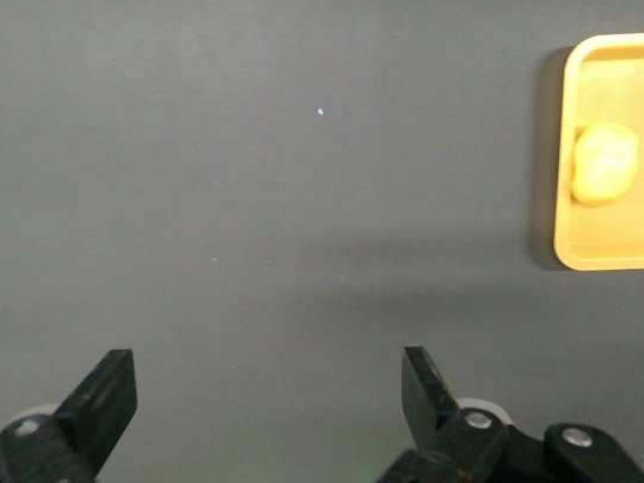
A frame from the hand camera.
**Find the distance between the potato and the camera. Answer in metres.**
0.485

**Find the distance between the tray and the camera. Answer in metres.**
0.534

**Estimate the distance that separates the potato at pixel (605, 163) and the tray at pixel (612, 255). Answer in metres.**
0.122

**Looking at this picture, how long is the potato in metres?**
0.091

